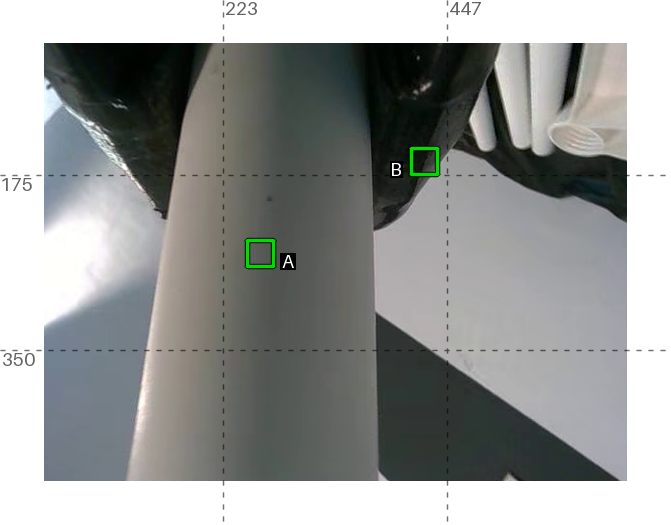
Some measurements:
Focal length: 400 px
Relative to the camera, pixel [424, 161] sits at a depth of 6.3 cm.
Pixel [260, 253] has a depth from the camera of 5.3 cm.
